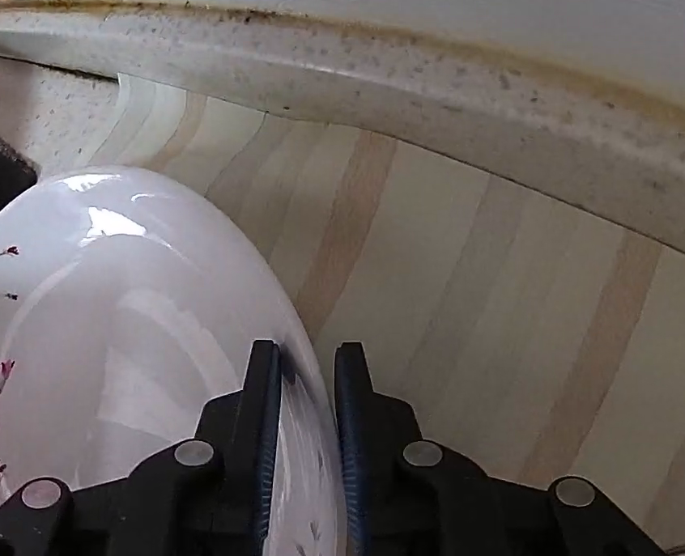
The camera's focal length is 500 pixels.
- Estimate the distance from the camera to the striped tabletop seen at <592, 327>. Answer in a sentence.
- The depth is 0.121 m.
